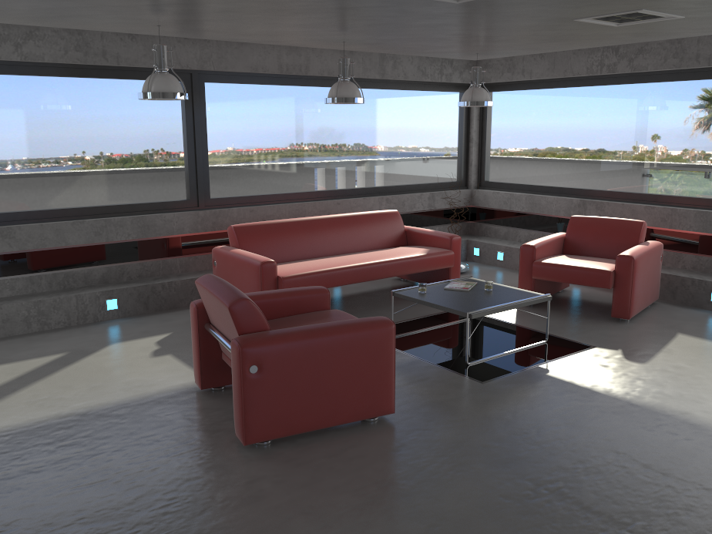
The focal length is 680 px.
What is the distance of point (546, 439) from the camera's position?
4129 millimetres

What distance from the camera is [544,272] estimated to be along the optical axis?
273 inches

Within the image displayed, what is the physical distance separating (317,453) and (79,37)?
4.78 meters

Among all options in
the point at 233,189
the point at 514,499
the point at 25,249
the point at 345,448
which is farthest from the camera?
the point at 233,189

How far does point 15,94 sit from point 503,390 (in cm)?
513

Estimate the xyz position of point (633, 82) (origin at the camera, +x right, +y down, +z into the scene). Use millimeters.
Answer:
(3225, -2147, 7976)

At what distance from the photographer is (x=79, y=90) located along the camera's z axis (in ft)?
22.0

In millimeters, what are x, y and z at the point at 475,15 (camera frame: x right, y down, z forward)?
(862, -1819, 4980)

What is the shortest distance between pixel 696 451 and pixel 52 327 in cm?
548

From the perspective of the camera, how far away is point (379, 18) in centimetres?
510

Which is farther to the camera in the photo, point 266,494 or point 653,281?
point 653,281

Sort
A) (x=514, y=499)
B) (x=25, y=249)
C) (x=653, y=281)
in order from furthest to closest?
(x=653, y=281)
(x=25, y=249)
(x=514, y=499)

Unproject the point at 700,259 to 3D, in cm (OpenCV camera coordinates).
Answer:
(375, -8, 746)

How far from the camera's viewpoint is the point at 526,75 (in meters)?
9.01

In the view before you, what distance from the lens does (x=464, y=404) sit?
4.65 meters

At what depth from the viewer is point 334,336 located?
4102 mm

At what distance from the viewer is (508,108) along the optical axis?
9543 mm

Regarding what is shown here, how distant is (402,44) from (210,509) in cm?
484

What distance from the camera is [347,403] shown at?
166 inches

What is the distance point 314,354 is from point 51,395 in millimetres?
2110

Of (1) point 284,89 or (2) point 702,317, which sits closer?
(2) point 702,317

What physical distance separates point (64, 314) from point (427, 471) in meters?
4.26

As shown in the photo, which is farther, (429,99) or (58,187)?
(429,99)
